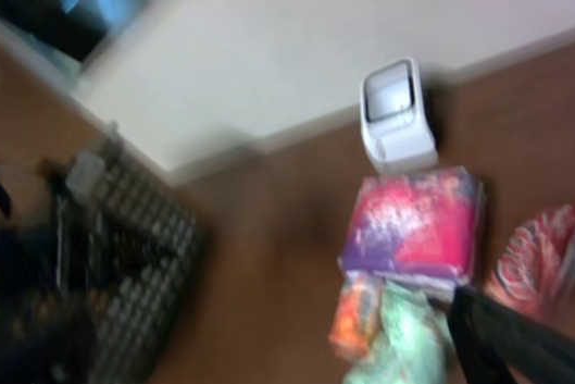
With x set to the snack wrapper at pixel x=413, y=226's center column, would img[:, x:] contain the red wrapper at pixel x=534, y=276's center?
yes
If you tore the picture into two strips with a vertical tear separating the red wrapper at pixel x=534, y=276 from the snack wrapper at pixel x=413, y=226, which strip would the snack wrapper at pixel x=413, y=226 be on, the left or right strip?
left
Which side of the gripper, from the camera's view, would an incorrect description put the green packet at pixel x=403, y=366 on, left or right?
left
